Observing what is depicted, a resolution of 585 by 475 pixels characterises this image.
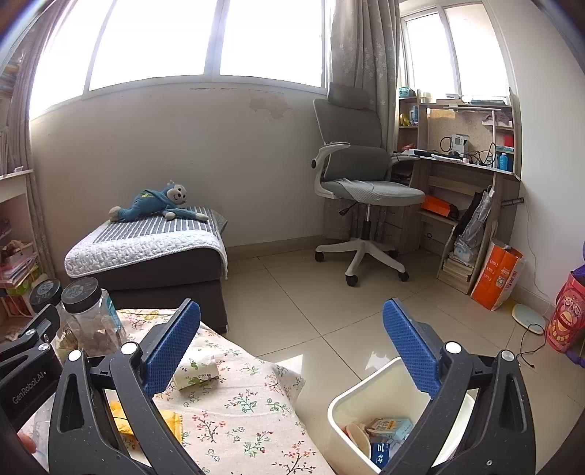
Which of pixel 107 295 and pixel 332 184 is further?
pixel 332 184

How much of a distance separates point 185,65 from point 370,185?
120.6 centimetres

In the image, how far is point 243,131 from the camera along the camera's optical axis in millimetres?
1135

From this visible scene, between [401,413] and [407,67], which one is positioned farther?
[407,67]

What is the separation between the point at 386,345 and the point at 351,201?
77.5cm

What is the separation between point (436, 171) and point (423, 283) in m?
0.835

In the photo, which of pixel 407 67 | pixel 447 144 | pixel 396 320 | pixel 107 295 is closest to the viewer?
pixel 396 320

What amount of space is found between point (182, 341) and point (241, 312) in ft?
2.831

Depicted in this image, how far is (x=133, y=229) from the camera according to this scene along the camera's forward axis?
66.4cm

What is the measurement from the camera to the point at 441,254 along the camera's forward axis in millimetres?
1442

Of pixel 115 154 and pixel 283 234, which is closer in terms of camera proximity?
pixel 115 154

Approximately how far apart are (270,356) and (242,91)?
1294 mm

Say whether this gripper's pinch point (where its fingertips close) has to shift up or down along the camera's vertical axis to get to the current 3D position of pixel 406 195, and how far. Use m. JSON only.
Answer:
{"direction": "up", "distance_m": 0.248}

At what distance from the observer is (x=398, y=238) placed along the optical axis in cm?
143.9

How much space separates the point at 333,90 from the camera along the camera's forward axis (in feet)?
3.815

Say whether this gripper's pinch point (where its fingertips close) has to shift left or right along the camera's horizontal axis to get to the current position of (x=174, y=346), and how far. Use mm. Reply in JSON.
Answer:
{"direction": "left", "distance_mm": 52}

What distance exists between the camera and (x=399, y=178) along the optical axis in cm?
141.1

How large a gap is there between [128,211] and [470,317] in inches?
63.59

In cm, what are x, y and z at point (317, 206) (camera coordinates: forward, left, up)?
(150.3, -16.6, 21.7)

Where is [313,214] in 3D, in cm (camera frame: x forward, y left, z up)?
(151.0, -14.2, 16.5)

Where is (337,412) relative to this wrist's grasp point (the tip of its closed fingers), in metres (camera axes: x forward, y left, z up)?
(0.158, -0.073, -0.252)

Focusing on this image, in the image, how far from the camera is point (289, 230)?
147.0cm

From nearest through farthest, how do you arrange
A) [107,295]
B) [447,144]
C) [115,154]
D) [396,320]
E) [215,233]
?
[396,320] → [107,295] → [215,233] → [115,154] → [447,144]

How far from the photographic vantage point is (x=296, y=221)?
4.817 feet

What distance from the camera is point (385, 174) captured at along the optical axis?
134.3 cm

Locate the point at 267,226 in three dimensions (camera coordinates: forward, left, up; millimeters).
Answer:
(1395, 154, 78)

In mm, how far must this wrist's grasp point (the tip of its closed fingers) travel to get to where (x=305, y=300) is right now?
904
